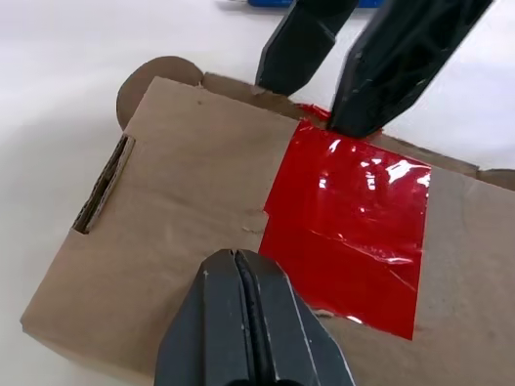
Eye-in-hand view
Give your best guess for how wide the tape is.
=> 4.6 cm.
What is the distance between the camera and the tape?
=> 10.9 cm.
